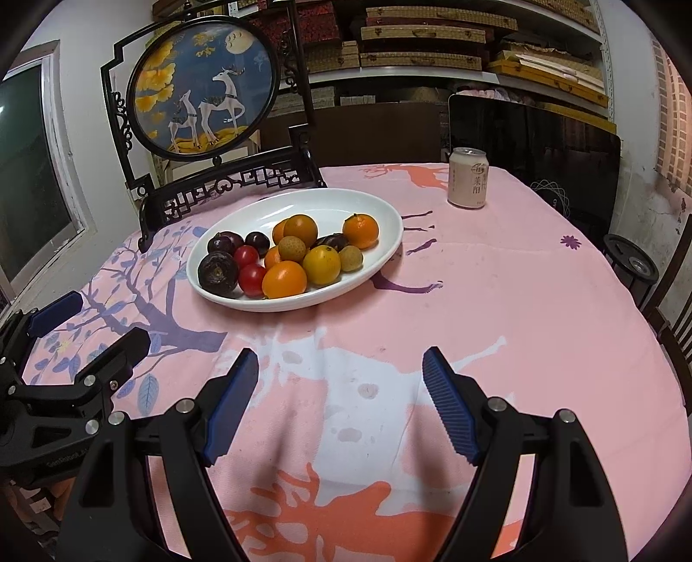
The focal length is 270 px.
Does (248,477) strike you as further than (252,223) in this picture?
No

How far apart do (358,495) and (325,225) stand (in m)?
0.315

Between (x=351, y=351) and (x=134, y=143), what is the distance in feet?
5.164

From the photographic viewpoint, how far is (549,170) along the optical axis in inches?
33.69

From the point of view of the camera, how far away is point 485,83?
31.98 inches

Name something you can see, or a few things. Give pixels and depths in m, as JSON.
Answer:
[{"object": "white oval ceramic dish", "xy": [346, 203], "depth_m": 0.373}, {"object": "purple leafy tree", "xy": [189, 338], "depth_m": 0.227}, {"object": "fruits", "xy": [286, 255], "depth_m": 0.239}, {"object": "pale pink drink can", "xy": [468, 178], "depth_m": 0.345}]

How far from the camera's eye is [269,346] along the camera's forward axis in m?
0.212

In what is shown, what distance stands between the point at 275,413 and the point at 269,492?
0.059m

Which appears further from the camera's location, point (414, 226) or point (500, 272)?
point (414, 226)

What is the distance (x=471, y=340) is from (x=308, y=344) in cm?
13.2

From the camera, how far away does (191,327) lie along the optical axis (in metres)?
0.239

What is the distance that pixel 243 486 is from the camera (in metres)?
0.122

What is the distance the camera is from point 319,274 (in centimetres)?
23.7

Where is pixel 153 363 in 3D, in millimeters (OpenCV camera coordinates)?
(-185, 79, 204)

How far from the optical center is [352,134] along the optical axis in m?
1.042

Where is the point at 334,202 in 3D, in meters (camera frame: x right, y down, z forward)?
(-0.012, -0.117, 0.381)

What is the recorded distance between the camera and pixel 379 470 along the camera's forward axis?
12.8 cm

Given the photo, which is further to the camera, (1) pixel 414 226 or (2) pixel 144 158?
(2) pixel 144 158
